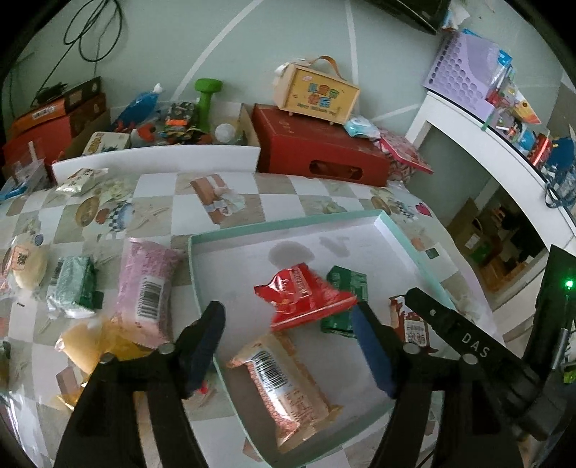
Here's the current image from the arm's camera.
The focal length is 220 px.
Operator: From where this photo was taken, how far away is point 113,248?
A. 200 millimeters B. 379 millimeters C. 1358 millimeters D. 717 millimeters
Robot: A.
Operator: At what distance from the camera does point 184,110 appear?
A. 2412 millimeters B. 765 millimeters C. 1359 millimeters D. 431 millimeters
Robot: D.
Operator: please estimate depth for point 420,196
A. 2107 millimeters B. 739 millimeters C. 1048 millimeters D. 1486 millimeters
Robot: C.
